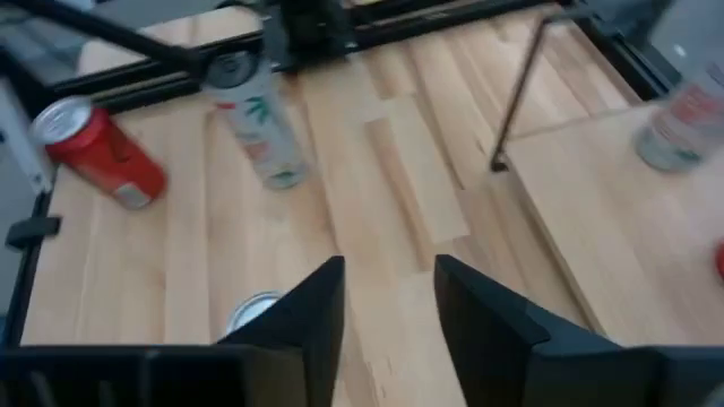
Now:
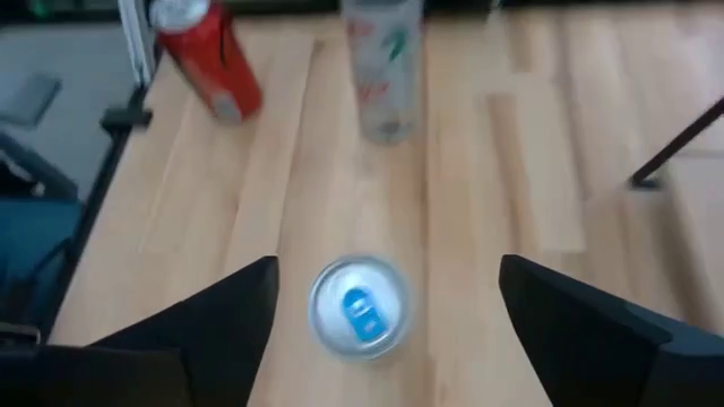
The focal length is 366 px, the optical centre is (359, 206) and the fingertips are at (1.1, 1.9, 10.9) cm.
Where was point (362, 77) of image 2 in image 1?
[244, 141]
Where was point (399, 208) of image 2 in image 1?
[311, 241]
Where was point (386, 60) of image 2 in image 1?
[257, 125]
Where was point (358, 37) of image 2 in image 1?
[227, 113]
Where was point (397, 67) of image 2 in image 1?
[270, 127]
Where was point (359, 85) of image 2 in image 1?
[245, 147]
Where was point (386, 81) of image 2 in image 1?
[264, 141]
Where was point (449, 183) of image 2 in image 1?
[349, 207]
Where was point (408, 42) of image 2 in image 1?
[273, 105]
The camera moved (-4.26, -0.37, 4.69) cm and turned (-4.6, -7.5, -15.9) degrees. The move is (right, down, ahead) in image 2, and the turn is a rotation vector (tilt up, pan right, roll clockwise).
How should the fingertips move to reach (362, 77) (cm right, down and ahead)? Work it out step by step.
In image 1: (244, 141)
Lens distortion: small
Without the rotation = (244, 141) rotated by (4.6, 7.5, 15.9) degrees = (318, 90)
Parallax in x = 318 − 362 = -44 px
Pixels from centre = 318 − 359 = -41 px
Depth = (focal length × move right − pixels from centre × move ahead) / parallax = (366 × (-4.26) − (-41) × 4.69) / (-44) = (-1559.16 − (-192.29)) / (-44) = -1366.87 / (-44) = 31.1 cm
Right of the camera = (x − centre x) × depth / focal length = (362 − 359) × 31.1 / 366 = 0.3 cm
Down from the camera = (y − centre y) × depth / focal length = (77 − 206) × 31.1 / 366 = -11.0 cm
Offset = (right, down, depth) − fingertips = (0.3, -11.0, 31.1) − (1.1, 1.9, 10.9) = (-0.8, -12.9, 20.2) cm
Between the fingers? no
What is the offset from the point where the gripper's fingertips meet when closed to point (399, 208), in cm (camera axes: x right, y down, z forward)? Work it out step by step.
In image 1: (311, 241)
Lens distortion: small
Without the rotation = (311, 241) rotated by (4.6, 7.5, 15.9) degrees = (355, 204)
Parallax in x = 355 − 399 = -44 px
Pixels from centre = 355 − 359 = -4 px
Depth = (focal length × move right − pixels from centre × move ahead) / parallax = (366 × (-4.26) − (-4) × 4.69) / (-44) = (-1559.16 − (-18.76)) / (-44) = -1540.4 / (-44) = 35.0 cm
Right of the camera = (x − centre x) × depth / focal length = (399 − 359) × 35.0 / 366 = 3.8 cm
Down from the camera = (y − centre y) × depth / focal length = (208 − 206) × 35.0 / 366 = 0.2 cm
Offset = (right, down, depth) − fingertips = (3.8, 0.2, 35.0) − (1.1, 1.9, 10.9) = (2.7, -1.7, 24.1) cm
Between the fingers? no
